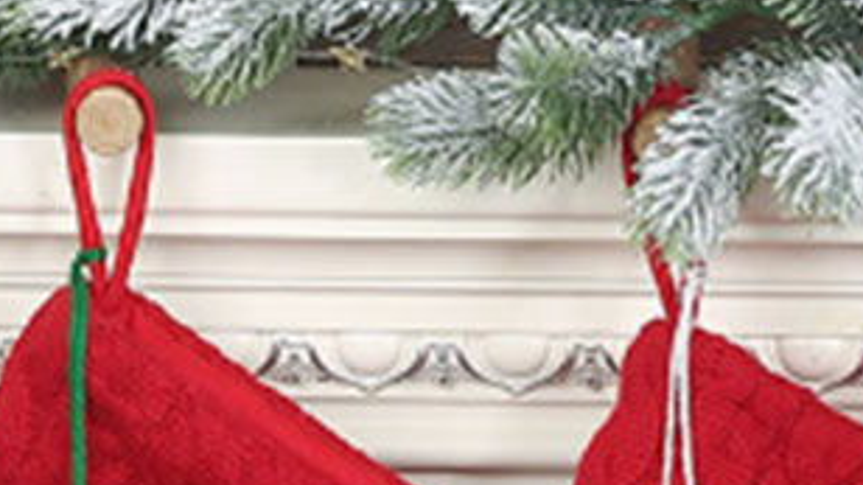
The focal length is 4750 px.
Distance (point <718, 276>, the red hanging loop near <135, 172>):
0.20 m
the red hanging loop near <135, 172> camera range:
1.60 m
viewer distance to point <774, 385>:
1.60 m
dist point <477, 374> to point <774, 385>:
0.11 m
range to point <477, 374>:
1.64 m
